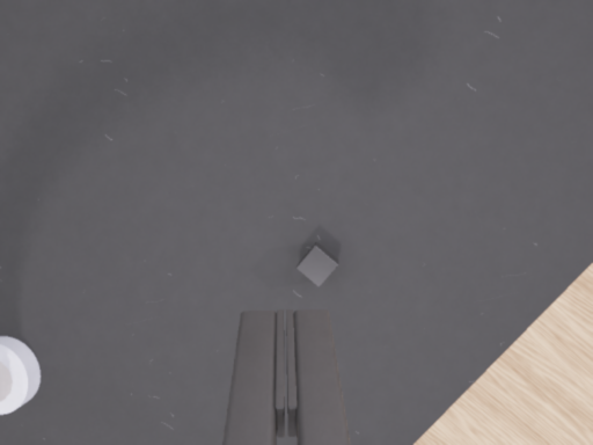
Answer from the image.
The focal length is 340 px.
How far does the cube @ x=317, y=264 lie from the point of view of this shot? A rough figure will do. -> approx. 34 centimeters
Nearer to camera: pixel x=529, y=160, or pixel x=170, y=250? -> pixel x=529, y=160
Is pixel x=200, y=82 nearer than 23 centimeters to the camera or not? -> no
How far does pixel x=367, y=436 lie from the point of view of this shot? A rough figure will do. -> approx. 38 centimeters
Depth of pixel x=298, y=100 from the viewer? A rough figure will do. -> approx. 36 centimeters
